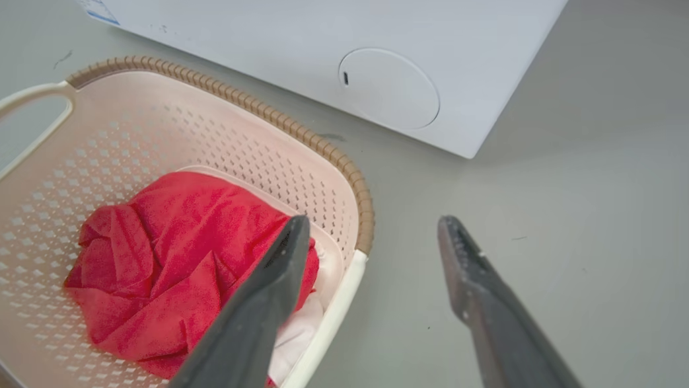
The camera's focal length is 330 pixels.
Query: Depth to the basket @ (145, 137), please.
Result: That's 37.9 centimeters.
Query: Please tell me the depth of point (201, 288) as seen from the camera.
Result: Point (201, 288) sits about 30.0 centimeters away.
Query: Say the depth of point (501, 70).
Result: The depth is 27.3 centimeters.
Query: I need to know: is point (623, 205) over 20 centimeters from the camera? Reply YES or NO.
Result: YES
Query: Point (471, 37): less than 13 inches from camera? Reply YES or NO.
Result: YES
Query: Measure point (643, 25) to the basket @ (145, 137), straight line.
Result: My estimate is 83.9 centimeters.
